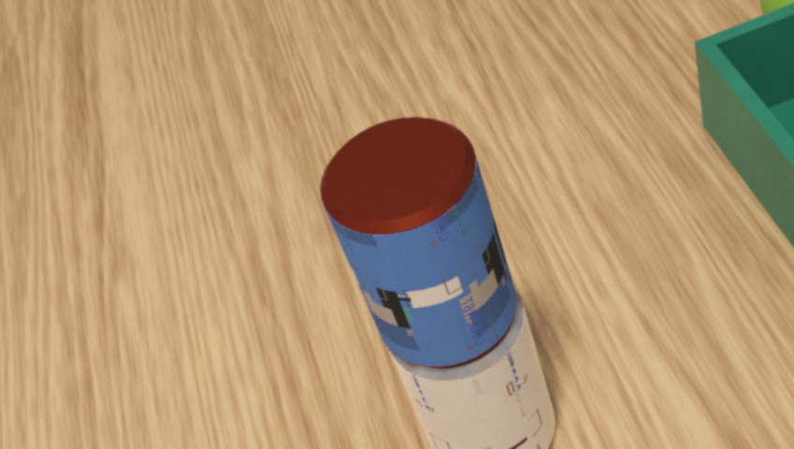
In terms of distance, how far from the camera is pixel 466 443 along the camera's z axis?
654mm

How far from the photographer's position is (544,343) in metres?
0.743

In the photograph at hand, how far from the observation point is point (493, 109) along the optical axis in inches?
35.32

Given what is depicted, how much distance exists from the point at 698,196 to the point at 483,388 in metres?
0.250

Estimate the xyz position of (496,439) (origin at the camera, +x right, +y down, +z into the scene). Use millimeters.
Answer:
(53, 115, 651)

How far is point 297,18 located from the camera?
3.408ft

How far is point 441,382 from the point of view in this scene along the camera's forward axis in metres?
0.613

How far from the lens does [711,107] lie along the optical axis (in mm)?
798

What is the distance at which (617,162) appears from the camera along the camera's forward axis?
0.830 meters

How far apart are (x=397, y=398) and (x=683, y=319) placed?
179 millimetres

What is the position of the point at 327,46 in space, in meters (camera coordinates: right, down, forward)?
(-0.057, -0.147, 1.001)

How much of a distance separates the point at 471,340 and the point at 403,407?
0.510 ft

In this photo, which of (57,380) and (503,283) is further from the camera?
(57,380)

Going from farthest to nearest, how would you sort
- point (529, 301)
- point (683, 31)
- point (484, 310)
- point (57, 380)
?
1. point (683, 31)
2. point (57, 380)
3. point (529, 301)
4. point (484, 310)

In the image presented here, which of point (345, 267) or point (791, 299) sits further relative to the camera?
point (345, 267)

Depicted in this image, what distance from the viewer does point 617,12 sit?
93.6 centimetres

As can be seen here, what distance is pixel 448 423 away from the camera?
0.643m

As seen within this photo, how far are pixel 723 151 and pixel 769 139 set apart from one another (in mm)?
97

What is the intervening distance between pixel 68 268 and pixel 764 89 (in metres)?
0.510

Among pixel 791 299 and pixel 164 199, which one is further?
pixel 164 199

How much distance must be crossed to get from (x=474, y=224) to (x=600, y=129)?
1.069 feet

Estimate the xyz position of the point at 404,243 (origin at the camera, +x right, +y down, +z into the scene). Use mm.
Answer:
(3, 9, 540)

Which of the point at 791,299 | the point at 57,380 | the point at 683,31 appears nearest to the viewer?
the point at 791,299
